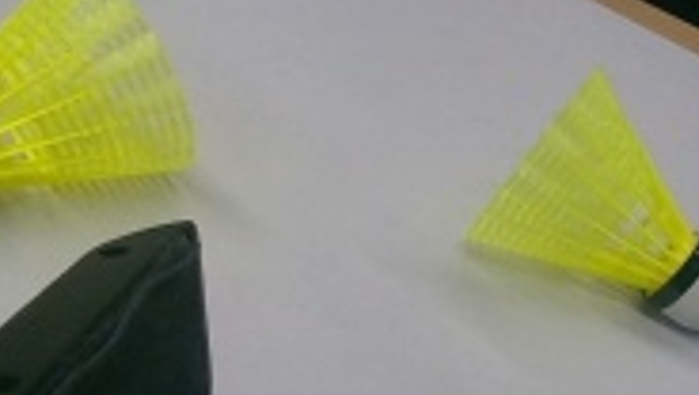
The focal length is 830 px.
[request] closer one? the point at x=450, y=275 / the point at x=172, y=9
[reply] The point at x=450, y=275.
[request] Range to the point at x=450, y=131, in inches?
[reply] Around 12.2 inches.
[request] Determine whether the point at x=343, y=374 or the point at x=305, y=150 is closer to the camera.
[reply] The point at x=343, y=374.
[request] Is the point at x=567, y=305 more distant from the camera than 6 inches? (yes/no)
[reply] Yes.
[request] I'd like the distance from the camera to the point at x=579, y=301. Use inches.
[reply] Around 9.6 inches.
